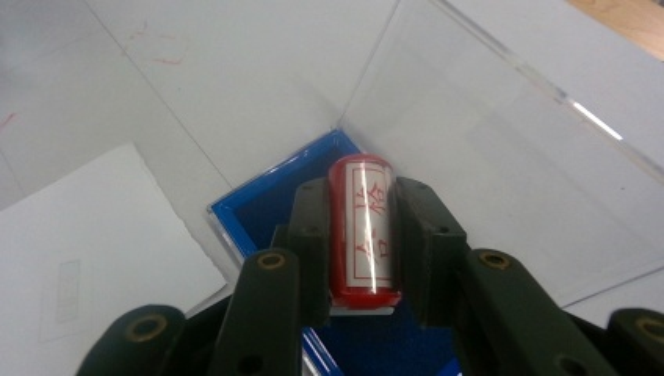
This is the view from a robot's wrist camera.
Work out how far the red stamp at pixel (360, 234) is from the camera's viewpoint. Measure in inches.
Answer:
3.6
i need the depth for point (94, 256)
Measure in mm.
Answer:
173
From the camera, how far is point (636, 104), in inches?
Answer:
9.1
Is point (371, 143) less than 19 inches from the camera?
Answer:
yep
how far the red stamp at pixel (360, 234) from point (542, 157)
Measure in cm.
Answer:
17.2
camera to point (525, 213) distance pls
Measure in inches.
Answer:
7.6
